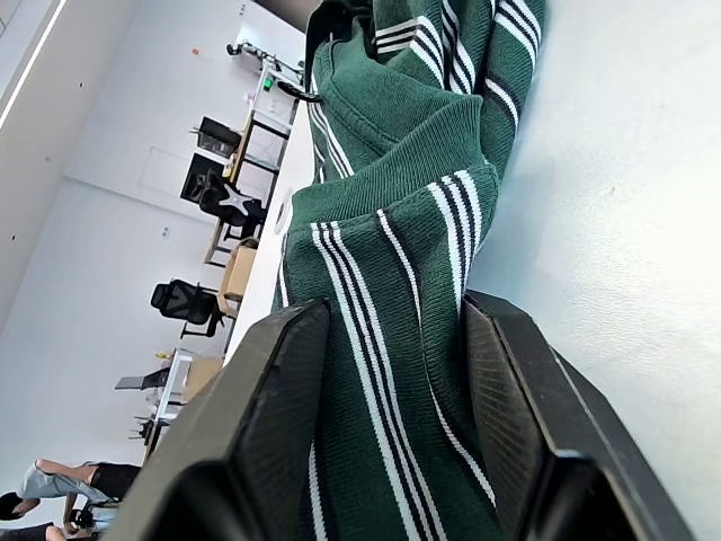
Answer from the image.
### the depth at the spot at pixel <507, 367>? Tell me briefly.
The range from the camera to the spot at pixel <507, 367> is 6.3 cm.

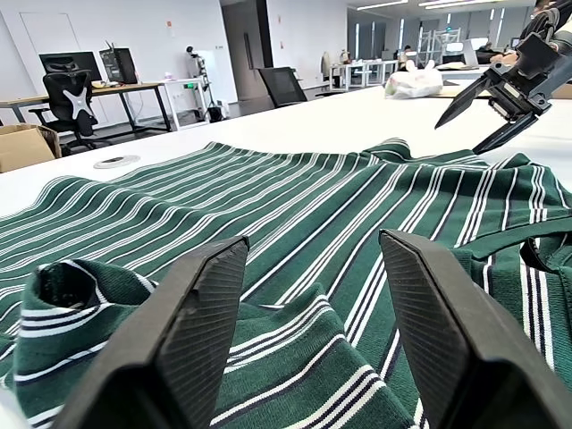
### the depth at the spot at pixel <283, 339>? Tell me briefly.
The range from the camera to the spot at pixel <283, 339> is 14.1 cm.

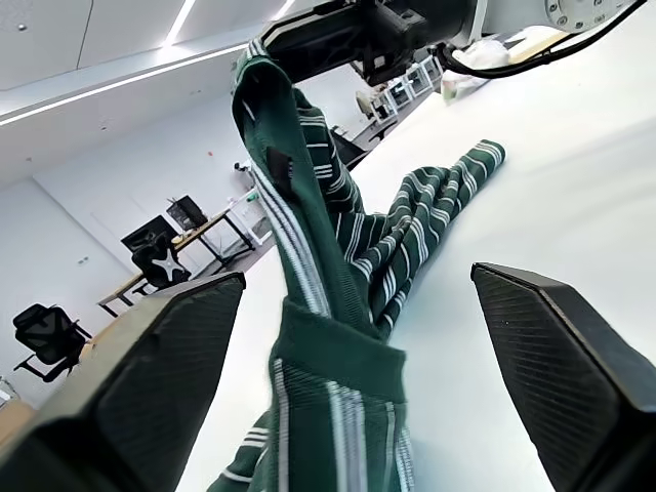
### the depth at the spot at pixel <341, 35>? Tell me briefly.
The range from the camera to the spot at pixel <341, 35> is 19.4 cm.

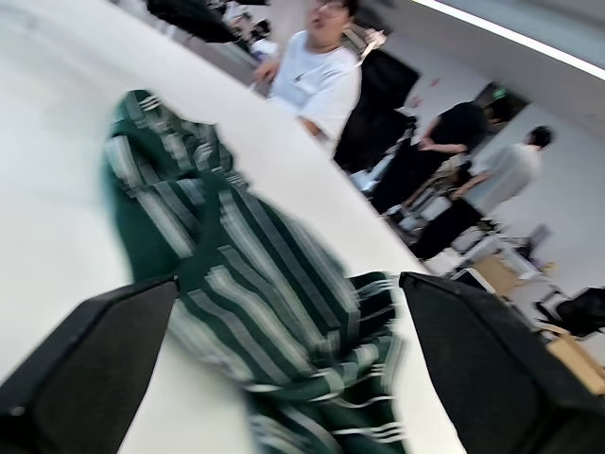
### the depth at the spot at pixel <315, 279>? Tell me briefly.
The range from the camera to the spot at pixel <315, 279> is 24.3 cm.

